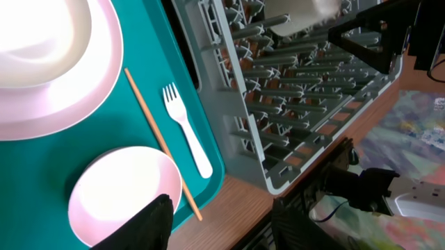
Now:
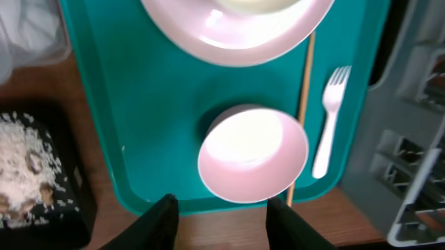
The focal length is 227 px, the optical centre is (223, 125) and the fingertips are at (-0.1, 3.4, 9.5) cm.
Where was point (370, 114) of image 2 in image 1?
[209, 109]
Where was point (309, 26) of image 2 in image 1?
[115, 66]
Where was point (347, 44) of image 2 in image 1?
[161, 66]
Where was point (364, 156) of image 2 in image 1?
[226, 141]
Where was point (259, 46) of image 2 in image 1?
[83, 98]
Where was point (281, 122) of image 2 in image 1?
[143, 152]
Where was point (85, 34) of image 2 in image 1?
out of view
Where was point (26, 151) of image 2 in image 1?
out of view
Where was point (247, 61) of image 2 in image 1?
[79, 117]
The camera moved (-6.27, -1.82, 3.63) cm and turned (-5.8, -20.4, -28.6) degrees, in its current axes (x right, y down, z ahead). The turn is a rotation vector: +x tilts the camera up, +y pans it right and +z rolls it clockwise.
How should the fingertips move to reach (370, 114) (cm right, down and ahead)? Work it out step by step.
Match in image 1: (209, 109)
Lens distortion: small
Without the rotation = (209, 109) rotated by (5.8, 20.4, 28.6) degrees = (305, 101)
Disparity in x = 305 − 370 = -65 px
Pixels from centre = 305 − 223 = 82 px
Depth = (focal length × move right − pixels from centre × move ahead) ÷ disparity = (227 × (-6.27) − 82 × 3.63) ÷ (-65) = (-1423.29 − 297.66) ÷ (-65) = -1720.95 ÷ (-65) = 26.5 cm
Right of the camera ≈ 17.4 cm
Down from the camera ≈ -1.4 cm
Offset = (right, down, depth) − fingertips = (17.4, -1.4, 26.5) − (-0.1, 3.4, 9.5) = (17.5, -4.8, 17.0) cm
Between the fingers? no
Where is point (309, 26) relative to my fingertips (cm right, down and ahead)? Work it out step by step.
Match in image 1: (115, 66)
Lens distortion: small
Without the rotation = (115, 66) rotated by (5.8, 20.4, 28.6) degrees = (242, 22)
Disparity in x = 242 − 309 = -67 px
Pixels from centre = 242 − 223 = 19 px
Depth = (focal length × move right − pixels from centre × move ahead) ÷ disparity = (227 × (-6.27) − 19 × 3.63) ÷ (-67) = (-1423.29 − 68.97) ÷ (-67) = -1492.26 ÷ (-67) = 22.3 cm
Right of the camera ≈ 8.6 cm
Down from the camera ≈ -9.8 cm
Offset = (right, down, depth) − fingertips = (8.6, -9.8, 22.3) − (-0.1, 3.4, 9.5) = (8.7, -13.2, 12.8) cm
Between the fingers? no
